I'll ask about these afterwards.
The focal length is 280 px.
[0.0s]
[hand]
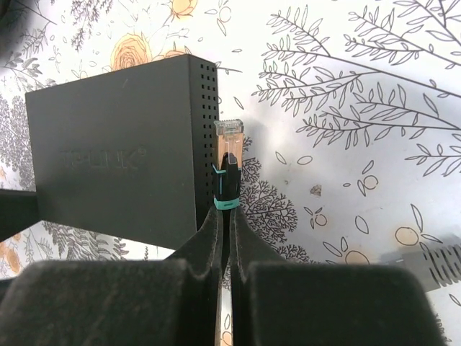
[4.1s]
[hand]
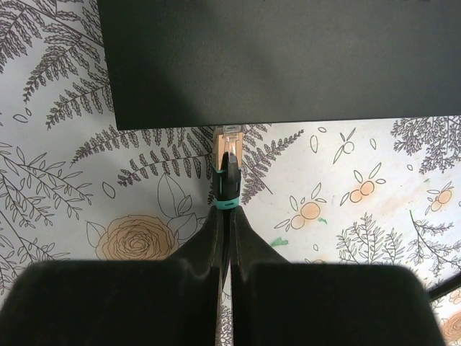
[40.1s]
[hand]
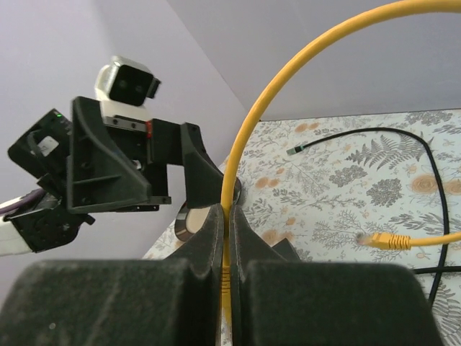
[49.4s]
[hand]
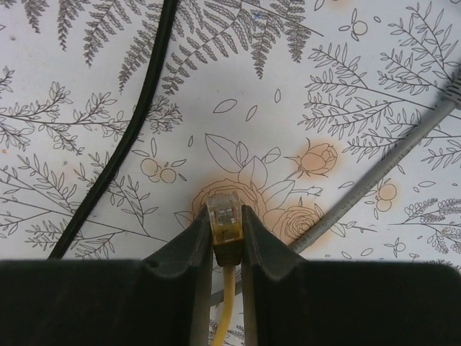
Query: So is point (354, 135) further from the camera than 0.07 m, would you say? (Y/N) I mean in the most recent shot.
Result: Y
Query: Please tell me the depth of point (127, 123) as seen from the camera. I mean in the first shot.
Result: 0.157 m
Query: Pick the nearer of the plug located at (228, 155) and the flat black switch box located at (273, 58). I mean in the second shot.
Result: the flat black switch box
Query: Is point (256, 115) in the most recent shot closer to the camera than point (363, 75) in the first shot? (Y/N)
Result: N
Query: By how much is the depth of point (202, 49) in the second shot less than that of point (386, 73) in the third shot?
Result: 0.474 m
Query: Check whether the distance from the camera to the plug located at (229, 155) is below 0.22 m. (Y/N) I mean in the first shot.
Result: Y
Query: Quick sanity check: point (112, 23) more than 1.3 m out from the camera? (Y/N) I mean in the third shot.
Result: N
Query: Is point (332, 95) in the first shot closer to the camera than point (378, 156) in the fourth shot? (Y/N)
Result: Y
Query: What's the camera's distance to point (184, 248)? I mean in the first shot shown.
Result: 0.089 m
